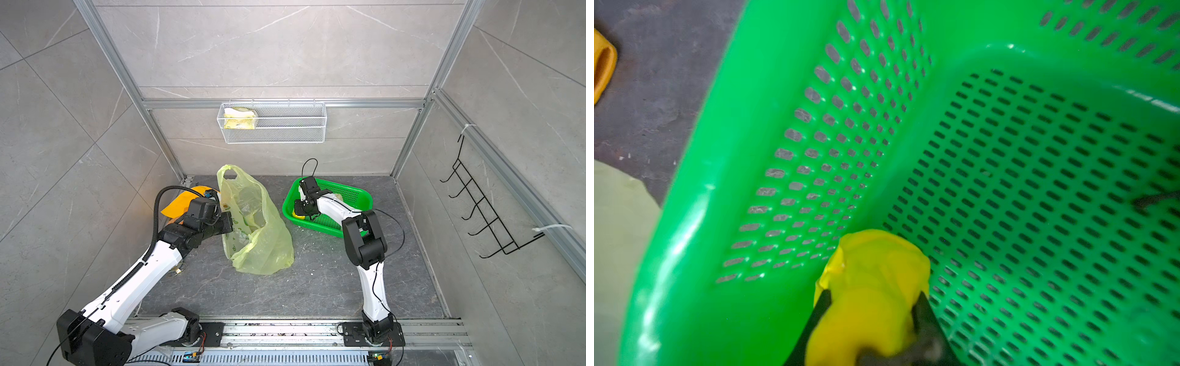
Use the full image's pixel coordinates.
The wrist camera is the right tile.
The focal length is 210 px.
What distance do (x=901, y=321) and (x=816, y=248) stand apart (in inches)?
2.33

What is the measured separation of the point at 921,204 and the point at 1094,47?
11.3 cm

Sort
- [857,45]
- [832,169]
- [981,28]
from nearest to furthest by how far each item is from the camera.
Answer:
[857,45] → [832,169] → [981,28]

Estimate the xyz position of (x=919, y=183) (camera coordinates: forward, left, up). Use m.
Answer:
(0.134, -0.028, 0.000)

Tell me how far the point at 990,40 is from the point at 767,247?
0.15 m

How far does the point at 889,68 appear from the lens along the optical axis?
0.09m

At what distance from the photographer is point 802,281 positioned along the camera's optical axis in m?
0.11

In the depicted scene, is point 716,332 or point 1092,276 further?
point 1092,276

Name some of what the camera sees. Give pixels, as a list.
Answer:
- yellow pear (873, 263)

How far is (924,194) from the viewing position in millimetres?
133

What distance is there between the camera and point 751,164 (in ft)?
0.19

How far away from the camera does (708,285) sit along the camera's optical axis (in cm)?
6.8

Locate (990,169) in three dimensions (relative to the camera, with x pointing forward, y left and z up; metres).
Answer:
(0.123, -0.068, 0.008)

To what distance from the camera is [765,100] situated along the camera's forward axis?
0.177ft

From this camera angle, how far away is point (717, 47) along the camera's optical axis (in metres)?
0.19

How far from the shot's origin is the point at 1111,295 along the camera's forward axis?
10.6 cm

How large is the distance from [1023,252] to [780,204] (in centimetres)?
13.1

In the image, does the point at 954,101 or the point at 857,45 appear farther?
the point at 954,101
